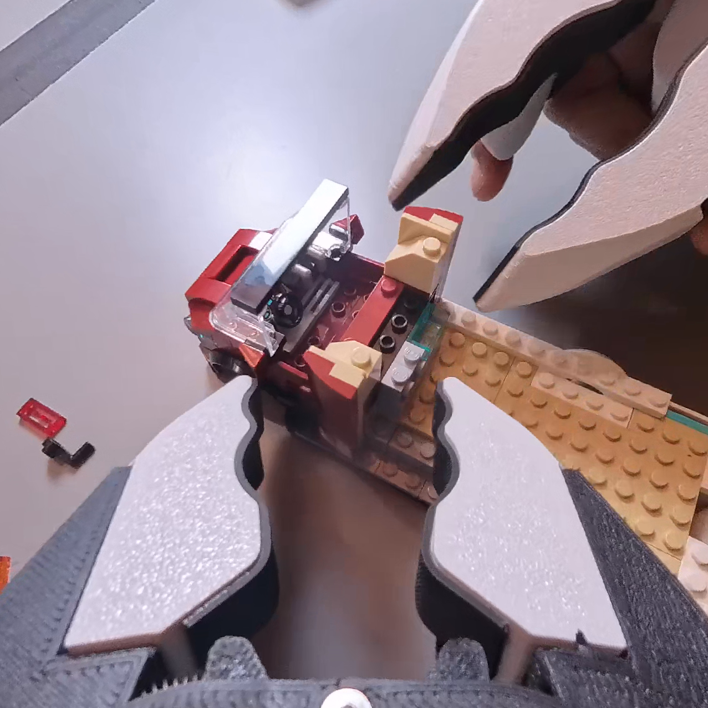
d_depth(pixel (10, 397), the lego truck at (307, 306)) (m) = 0.027
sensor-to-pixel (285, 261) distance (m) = 0.131
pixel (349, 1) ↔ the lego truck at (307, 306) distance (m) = 0.259
